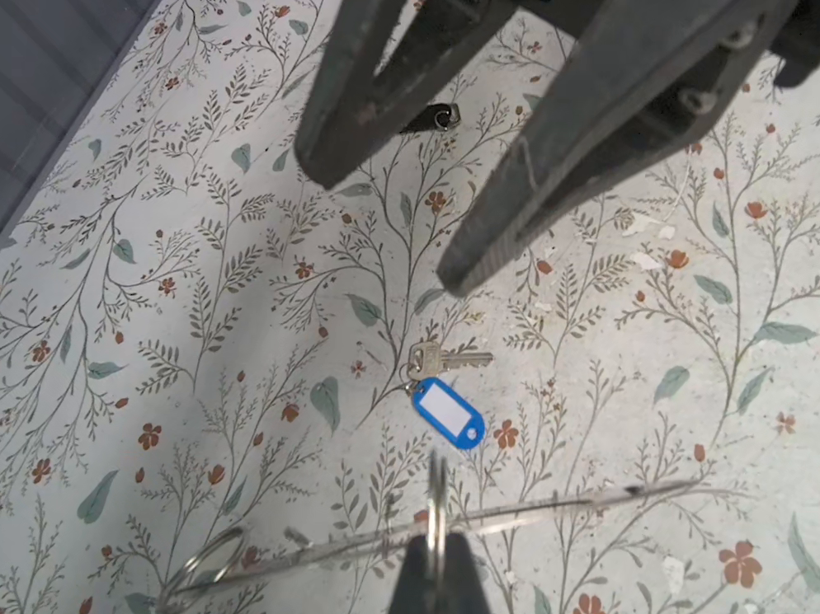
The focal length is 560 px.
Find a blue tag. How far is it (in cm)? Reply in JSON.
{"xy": [447, 411], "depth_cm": 32.6}
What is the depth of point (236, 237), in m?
0.433
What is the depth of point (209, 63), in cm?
54.7
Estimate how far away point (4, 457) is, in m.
0.388
